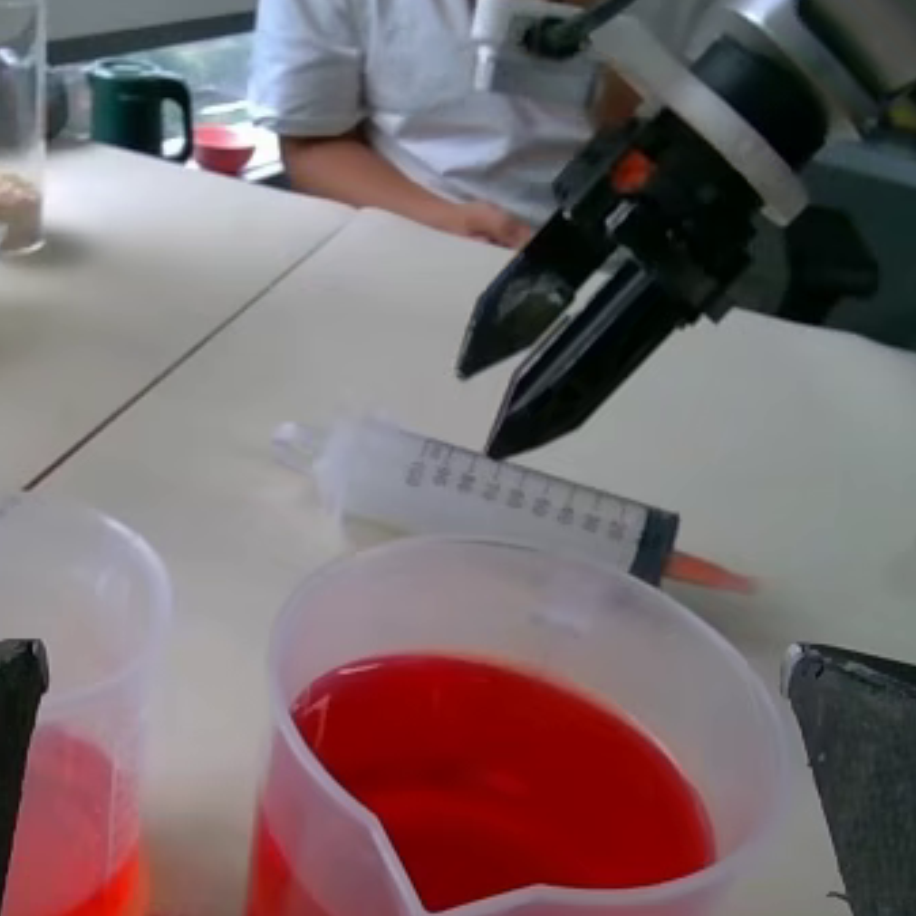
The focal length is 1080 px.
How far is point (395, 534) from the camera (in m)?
0.41
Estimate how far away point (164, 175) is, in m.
0.73
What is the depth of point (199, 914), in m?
0.26
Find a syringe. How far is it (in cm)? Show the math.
Position in the image: (400, 479)
Opposite edges: (276, 448), (676, 539)
Apparent size = √((676 − 276)² + (539 − 448)²) = 410 px
Real size ≈ 16.3 cm
Depth = focal length × real size ÷ apparent size = 1080 × 16.3 ÷ 410 = 42.9 cm
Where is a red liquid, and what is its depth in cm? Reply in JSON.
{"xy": [509, 824], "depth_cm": 23.9}
